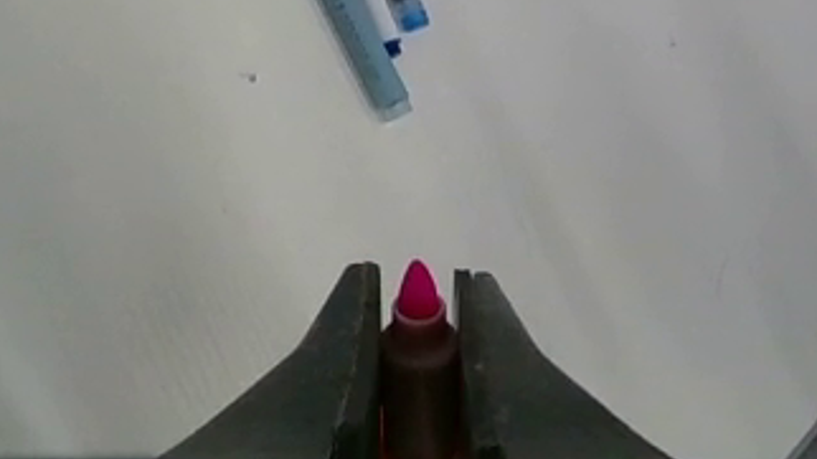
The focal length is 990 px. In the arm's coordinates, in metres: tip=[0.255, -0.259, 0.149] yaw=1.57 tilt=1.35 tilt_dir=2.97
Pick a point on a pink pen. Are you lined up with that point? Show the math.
Pink pen: at (419, 386)
Spot straight below the gripper: (90, 425)
Error right in the picture ~ -0.014 m (measured parallel to the ground, though from here the point appears right of the landing spot)
Error up in the picture ~ -0.018 m (measured parallel to the ground, though from here the point appears above the landing spot)
Picture right, in the arm's axes = (cos(yaw), sin(yaw)) = (cos(1.57), sin(1.57)) = (0.001, 1.000)
Picture up, in the arm's axes = (-sin(yaw), cos(yaw)) = (-1.000, 0.001)
Move = error right * picture right + error up * picture up = -0.014 * (0.001, 1.000) + (-0.018) * (-1.000, 0.001) = (0.018, -0.014) m
New position = tip + move = (0.255, -0.259) + (0.018, -0.014) = (0.273, -0.273) m
Length of the move = sqrt(0.018**2 + (-0.014)**2) = 0.023 m
Lined up (within 0.02 m)? 0.023 >= 0.02, so no
